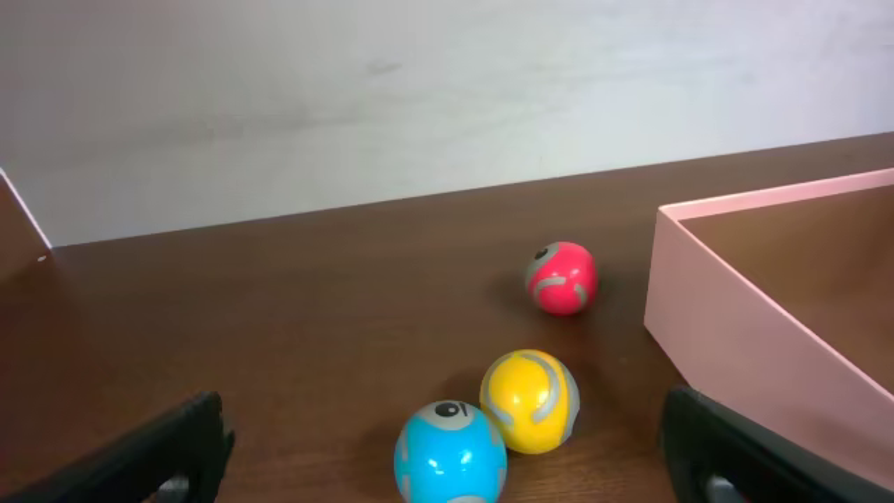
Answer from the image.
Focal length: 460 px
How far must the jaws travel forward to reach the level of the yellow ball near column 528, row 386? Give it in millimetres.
121 mm ahead.
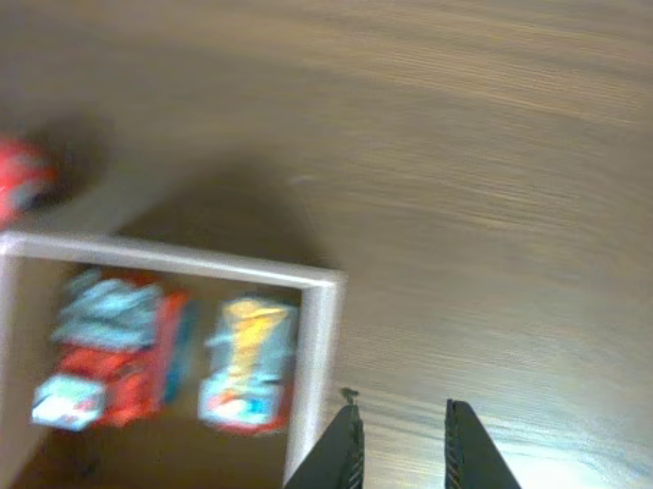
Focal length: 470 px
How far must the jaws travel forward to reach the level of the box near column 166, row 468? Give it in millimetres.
189 mm ahead.
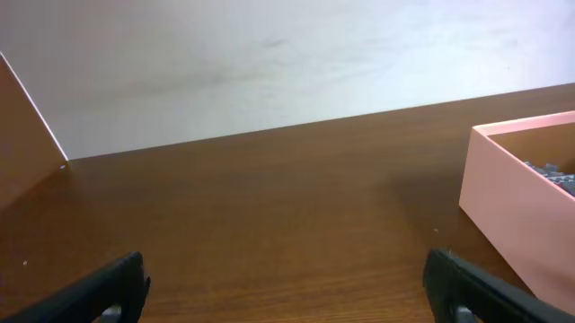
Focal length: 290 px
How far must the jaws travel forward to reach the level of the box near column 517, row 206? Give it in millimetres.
125 mm ahead.
